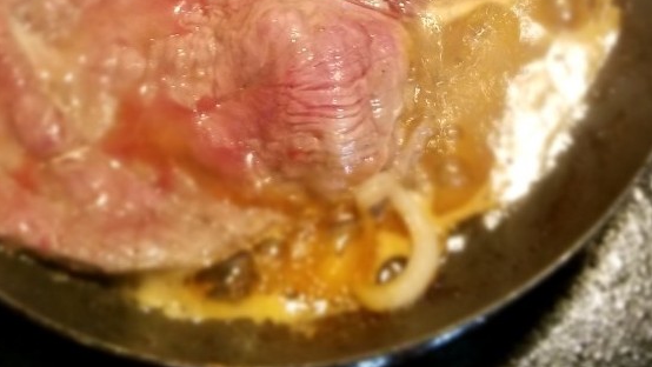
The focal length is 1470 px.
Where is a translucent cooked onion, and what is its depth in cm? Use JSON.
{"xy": [417, 252], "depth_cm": 51.1}
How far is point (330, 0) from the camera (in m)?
0.387
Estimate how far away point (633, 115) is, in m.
0.523
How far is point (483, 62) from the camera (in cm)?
35.0
